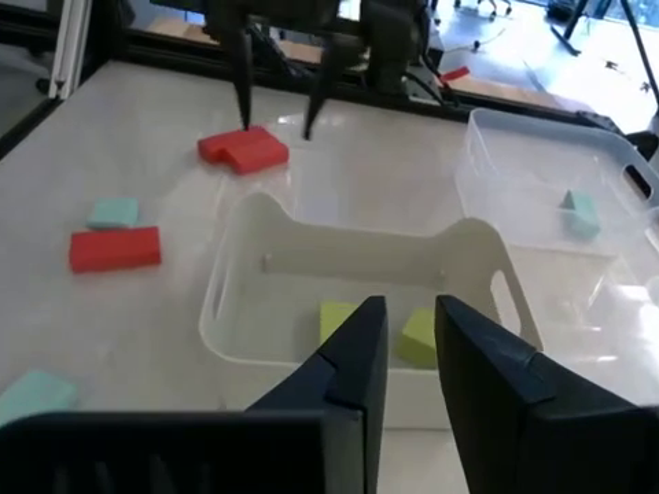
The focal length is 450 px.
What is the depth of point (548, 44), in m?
3.899
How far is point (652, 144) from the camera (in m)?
0.661
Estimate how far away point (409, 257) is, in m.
0.361
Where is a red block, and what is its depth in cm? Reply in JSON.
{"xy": [110, 249], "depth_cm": 33.3}
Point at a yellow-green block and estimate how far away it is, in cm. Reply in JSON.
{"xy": [415, 347], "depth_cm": 31.4}
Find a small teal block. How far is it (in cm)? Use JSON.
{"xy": [116, 212], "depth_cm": 35.9}
